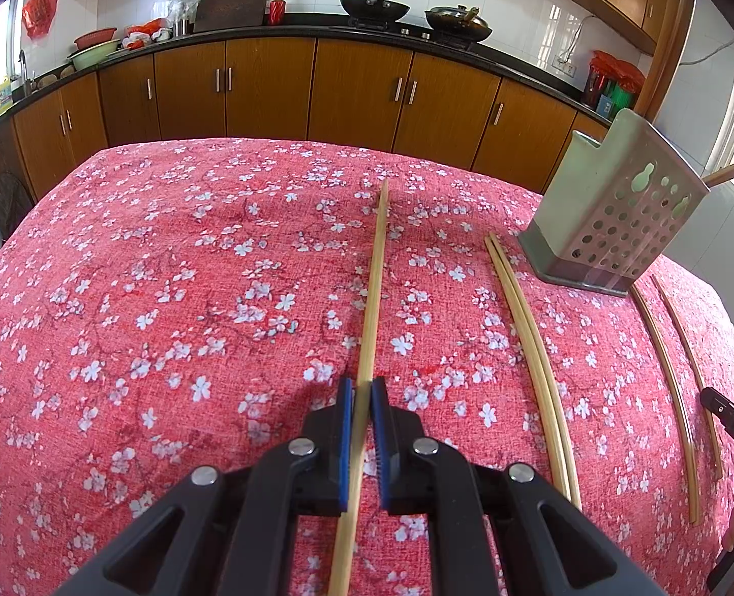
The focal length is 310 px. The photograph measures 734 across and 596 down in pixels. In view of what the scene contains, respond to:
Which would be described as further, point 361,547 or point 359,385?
point 359,385

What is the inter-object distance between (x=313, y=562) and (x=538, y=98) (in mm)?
1586

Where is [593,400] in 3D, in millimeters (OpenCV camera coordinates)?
(139, 60, 146)

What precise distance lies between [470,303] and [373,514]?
5.04 inches

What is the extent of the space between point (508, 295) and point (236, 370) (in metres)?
0.165

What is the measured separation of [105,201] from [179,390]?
8.10 inches

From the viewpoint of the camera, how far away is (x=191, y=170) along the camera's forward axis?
231 mm

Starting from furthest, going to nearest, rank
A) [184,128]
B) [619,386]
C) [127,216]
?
1. [184,128]
2. [127,216]
3. [619,386]

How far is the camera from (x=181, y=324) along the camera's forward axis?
0.135m

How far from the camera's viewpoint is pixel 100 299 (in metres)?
0.132

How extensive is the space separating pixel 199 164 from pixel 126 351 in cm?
19.6

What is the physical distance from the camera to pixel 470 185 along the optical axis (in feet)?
0.942

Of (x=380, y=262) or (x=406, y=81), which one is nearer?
(x=380, y=262)

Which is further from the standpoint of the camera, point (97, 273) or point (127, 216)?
point (127, 216)

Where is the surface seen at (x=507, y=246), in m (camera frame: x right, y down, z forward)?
(0.113, -0.042, 0.231)

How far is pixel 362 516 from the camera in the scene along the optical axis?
9.7cm

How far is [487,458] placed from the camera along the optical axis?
11.9 centimetres

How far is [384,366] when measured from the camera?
5.60 inches

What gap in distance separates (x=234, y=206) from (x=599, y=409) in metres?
0.273

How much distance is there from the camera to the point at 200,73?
3.161 feet

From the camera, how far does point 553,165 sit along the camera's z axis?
1272mm

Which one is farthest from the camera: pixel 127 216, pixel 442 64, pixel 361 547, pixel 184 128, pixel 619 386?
pixel 184 128

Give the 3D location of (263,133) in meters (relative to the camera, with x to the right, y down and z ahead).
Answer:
(-0.463, -0.755, 1.229)
